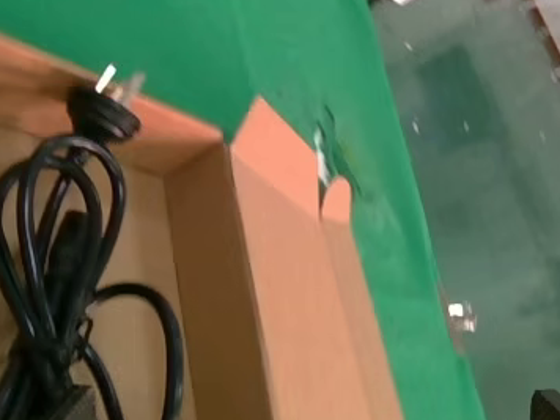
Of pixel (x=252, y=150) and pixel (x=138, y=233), pixel (x=252, y=150) is higher.
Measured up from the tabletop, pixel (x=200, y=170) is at 1.2 in.
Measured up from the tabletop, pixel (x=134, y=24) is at 0.0 in.
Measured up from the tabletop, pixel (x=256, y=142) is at 1.9 in.
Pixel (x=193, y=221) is 0.8 in above the tabletop.
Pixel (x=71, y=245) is 1.3 in above the tabletop.
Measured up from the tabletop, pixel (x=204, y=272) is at 0.9 in.
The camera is 10.2 in above the tabletop.
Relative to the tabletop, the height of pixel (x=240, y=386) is 1.3 in.
